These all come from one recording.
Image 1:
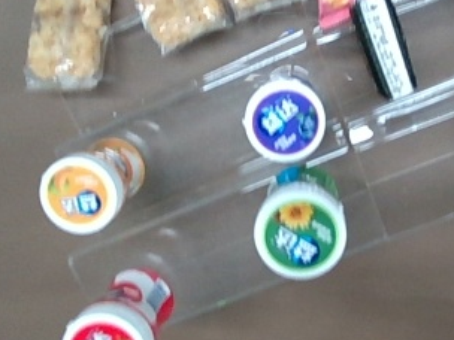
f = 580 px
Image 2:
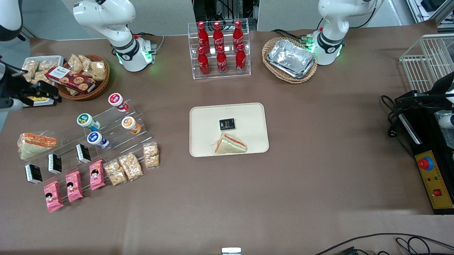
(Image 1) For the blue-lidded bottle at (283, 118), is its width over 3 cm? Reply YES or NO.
YES.
